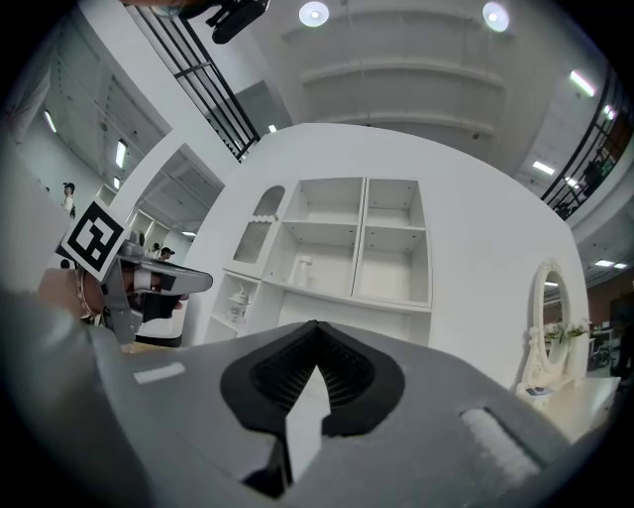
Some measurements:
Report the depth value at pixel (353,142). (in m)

About 1.27 m.

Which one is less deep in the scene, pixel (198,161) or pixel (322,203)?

Pixel (322,203), it seems.

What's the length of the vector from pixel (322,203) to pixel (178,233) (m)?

It's about 5.92 m.

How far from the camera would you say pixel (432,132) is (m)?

Close to 2.65 m.

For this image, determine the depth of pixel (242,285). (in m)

Around 0.76 m.

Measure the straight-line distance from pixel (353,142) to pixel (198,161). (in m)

Best guess: 1.81 m.

